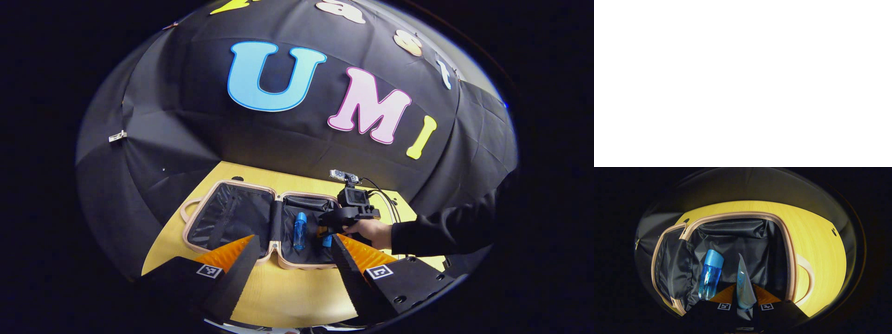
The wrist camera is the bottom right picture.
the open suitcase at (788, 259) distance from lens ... 0.101 metres
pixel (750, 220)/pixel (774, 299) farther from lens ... pixel (750, 220)
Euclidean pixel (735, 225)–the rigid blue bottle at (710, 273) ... 0.132 metres
